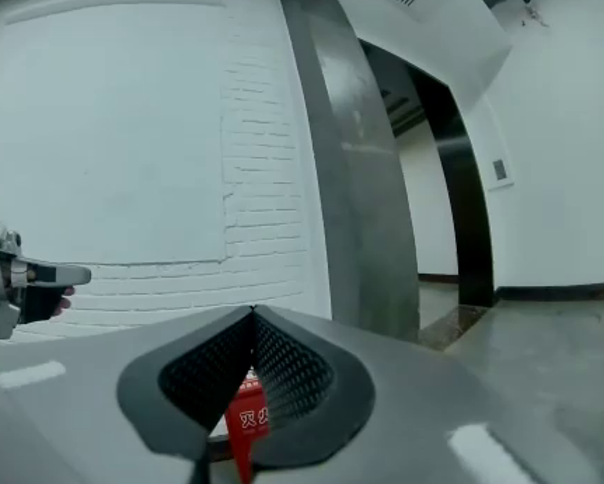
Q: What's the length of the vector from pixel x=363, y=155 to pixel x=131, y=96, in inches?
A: Pixel x=131, y=96 lies at a distance from pixel x=363, y=155 of about 43.2 inches.
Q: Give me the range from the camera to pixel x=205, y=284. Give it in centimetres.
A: Pixel x=205, y=284 lies at roughly 78.1 centimetres from the camera.
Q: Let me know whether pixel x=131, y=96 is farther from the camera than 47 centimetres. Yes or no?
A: yes
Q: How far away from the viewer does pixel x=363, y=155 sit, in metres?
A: Measured from the camera, pixel x=363, y=155 is 0.876 metres away.
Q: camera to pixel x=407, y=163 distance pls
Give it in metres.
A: In this image, the depth of pixel x=407, y=163 is roughly 2.944 metres.
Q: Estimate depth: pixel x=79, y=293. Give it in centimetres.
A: The camera is separated from pixel x=79, y=293 by 54.3 centimetres.
